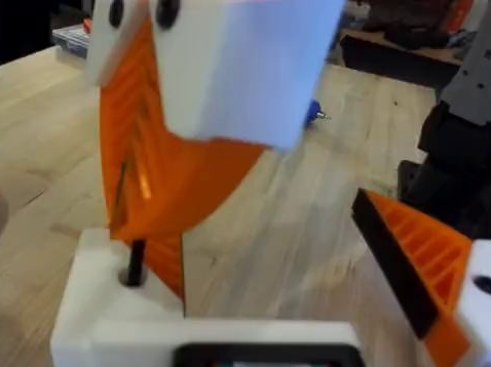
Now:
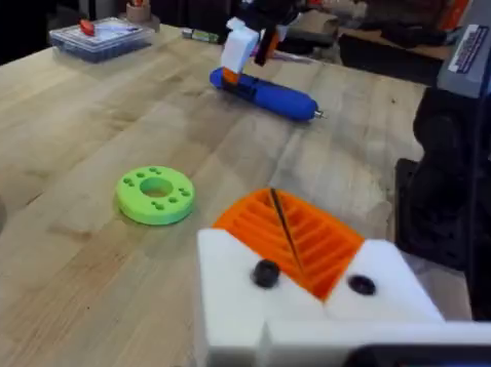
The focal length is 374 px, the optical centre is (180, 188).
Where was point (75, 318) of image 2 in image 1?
hidden
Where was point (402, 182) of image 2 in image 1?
[404, 184]
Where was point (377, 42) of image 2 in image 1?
[380, 43]
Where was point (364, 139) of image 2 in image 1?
[366, 141]
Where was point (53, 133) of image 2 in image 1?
[56, 132]
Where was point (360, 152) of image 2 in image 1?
[362, 153]
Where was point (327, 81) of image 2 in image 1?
[329, 82]
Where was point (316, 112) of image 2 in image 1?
[319, 113]
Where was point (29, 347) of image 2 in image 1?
[30, 344]
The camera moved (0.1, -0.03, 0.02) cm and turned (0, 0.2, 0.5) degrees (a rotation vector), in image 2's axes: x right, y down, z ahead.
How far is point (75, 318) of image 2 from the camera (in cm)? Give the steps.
In image 1: hidden, so can't triangulate
Depth by eye ≈ 30.8 cm
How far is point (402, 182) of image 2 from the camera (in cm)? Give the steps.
In image 1: (404, 184)
Lens distortion: small
Without the rotation = (404, 184) rotated by (0, -0.2, -0.5) degrees = (402, 182)
Disparity in x = 402 − 402 = 0 px, too small to triangulate
Depth by eye ≈ 48.9 cm
